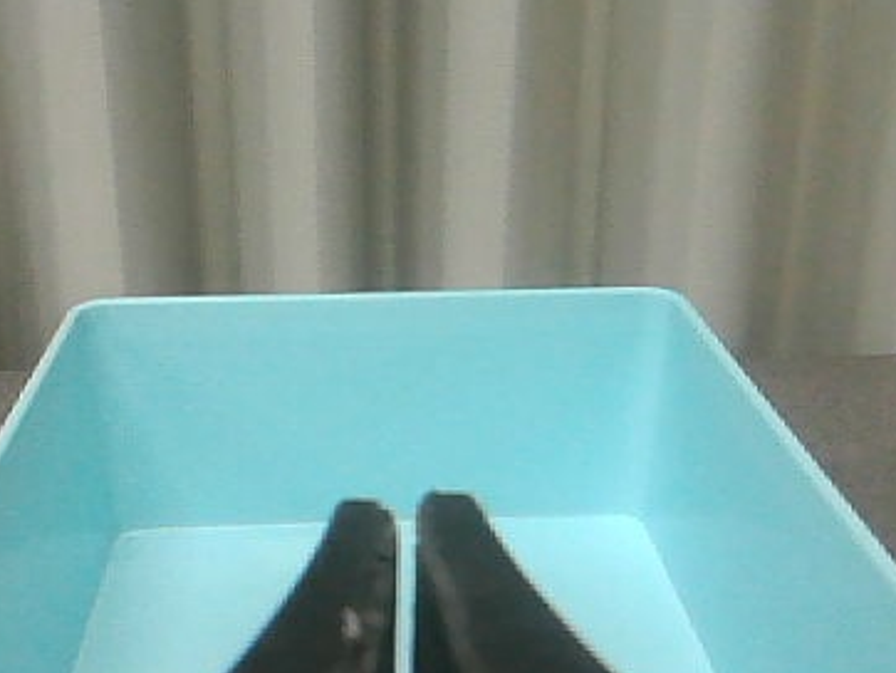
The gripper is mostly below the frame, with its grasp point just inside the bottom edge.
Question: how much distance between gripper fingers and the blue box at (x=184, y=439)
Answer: 38.6 cm.

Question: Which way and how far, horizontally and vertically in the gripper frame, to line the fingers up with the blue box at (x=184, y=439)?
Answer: Left by 8.1 cm, then down by 15.4 cm.

